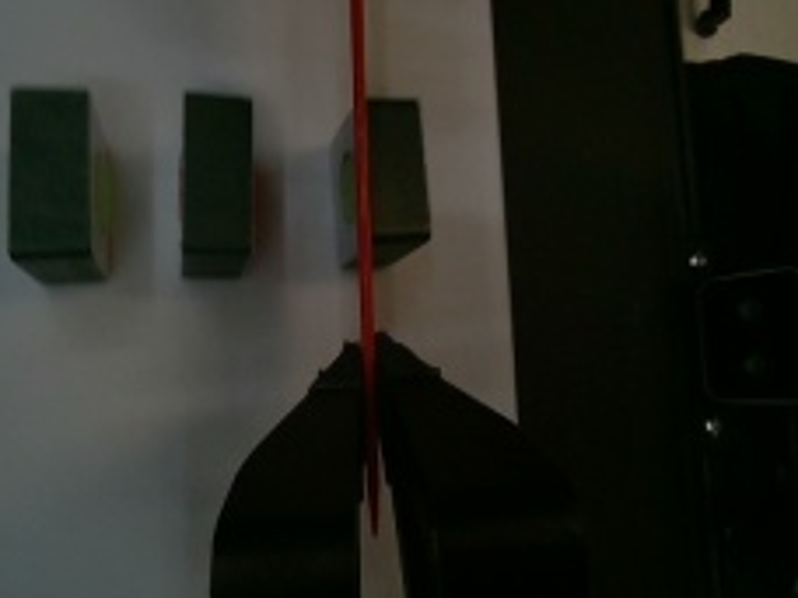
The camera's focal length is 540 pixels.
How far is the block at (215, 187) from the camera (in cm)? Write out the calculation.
Actual size ≈ 1.6 cm
Opposite edges: (183, 187), (253, 187)
Size in the image = 253 - 183 = 70 px
Depth = focal length × actual size / size in the image = 540 × 1.6 / 70 = 12.3 cm
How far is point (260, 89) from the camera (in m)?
0.162
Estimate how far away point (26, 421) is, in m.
0.138
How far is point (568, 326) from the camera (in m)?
0.177
